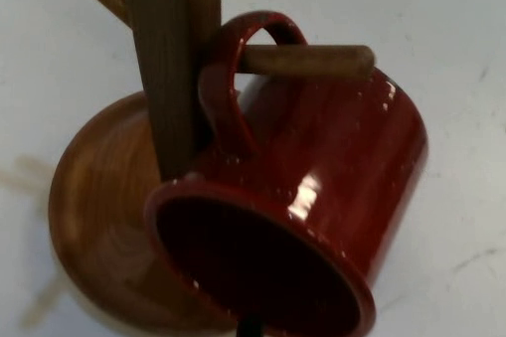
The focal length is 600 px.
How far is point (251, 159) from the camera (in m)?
0.210
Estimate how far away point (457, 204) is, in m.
0.361
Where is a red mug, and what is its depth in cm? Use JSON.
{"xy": [278, 223], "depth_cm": 20.2}
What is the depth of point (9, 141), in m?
0.352
